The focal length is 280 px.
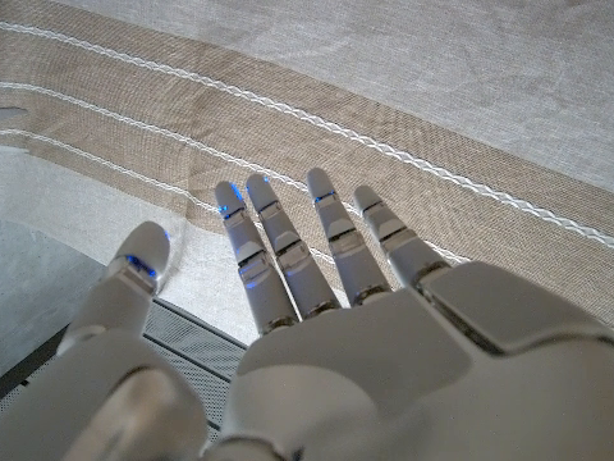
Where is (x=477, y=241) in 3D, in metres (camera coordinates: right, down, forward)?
(0.272, 0.017, 0.476)

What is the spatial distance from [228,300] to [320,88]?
481 mm

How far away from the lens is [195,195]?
1.933 feet

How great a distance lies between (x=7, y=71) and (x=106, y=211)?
0.34 m

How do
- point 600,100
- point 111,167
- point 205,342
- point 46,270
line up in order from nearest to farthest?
point 600,100, point 111,167, point 46,270, point 205,342

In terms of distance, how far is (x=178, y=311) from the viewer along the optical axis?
1.54 m

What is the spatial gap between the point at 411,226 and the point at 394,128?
0.15 m

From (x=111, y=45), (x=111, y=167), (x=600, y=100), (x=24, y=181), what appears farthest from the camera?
(x=24, y=181)

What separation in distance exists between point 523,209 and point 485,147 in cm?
10.5

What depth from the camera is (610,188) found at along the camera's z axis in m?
0.41

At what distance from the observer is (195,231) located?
618mm

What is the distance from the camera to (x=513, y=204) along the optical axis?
443 millimetres

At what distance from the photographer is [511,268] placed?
47.9cm

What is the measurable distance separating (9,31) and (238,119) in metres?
0.53

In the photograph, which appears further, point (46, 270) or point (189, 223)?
point (46, 270)

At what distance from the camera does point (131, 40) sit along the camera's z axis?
50.9cm

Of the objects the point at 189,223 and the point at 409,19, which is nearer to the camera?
the point at 409,19

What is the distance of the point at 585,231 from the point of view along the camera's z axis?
43.2 cm

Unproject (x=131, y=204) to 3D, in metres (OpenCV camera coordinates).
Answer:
(-0.424, -0.058, 0.661)

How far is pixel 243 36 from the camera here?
454 millimetres

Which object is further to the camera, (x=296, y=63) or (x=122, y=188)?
(x=122, y=188)

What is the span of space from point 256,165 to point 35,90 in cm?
54.6

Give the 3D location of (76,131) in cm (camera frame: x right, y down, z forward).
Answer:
(-52.6, -20.7, 62.1)
